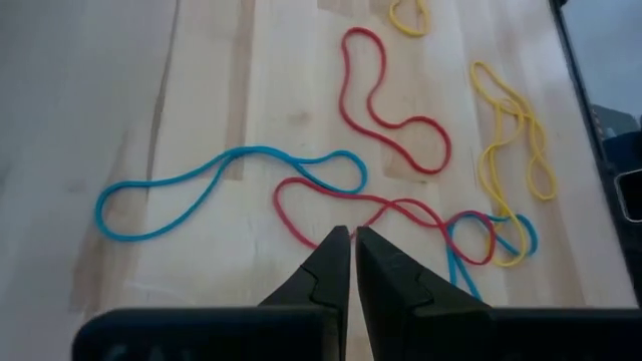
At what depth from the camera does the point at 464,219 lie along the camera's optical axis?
222 mm

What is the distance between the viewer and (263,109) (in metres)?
0.191

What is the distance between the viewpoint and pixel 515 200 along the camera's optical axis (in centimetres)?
24.5

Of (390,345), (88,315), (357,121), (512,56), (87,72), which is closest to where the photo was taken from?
(390,345)

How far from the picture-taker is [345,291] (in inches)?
2.53

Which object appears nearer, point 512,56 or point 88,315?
point 88,315

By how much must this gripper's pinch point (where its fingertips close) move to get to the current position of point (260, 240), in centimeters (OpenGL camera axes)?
(-4.3, -1.0, -5.8)

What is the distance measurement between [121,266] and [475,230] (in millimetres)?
209

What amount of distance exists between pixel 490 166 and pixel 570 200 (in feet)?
0.287

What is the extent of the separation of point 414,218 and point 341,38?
135mm

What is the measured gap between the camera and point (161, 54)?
178 millimetres

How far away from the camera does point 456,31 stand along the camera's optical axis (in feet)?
0.920

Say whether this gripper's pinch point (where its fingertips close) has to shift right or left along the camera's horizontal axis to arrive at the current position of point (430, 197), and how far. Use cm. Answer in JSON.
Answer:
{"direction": "right", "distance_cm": 6.1}

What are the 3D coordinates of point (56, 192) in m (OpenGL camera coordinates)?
(-0.118, -0.004, -0.142)

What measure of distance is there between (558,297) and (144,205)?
0.275 meters

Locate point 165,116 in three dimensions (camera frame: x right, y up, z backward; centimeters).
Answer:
(-8.3, 3.5, -16.9)

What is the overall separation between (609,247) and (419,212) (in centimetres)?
19.0

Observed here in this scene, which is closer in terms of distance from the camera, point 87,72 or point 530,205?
point 87,72

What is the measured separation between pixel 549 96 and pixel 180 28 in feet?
1.043

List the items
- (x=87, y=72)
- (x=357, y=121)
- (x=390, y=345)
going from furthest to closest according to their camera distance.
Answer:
(x=357, y=121)
(x=87, y=72)
(x=390, y=345)

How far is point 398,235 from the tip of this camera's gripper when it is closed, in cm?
9.7

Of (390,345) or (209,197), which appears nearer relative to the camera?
(390,345)

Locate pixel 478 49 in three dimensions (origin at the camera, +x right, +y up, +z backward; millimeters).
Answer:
(137, 118, -285)

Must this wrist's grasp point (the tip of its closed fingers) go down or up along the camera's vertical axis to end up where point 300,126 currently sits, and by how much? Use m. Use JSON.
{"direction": "up", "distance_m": 0.053}

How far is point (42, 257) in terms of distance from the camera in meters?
0.134

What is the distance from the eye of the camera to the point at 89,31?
16.7 centimetres

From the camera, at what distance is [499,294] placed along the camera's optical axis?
0.213m
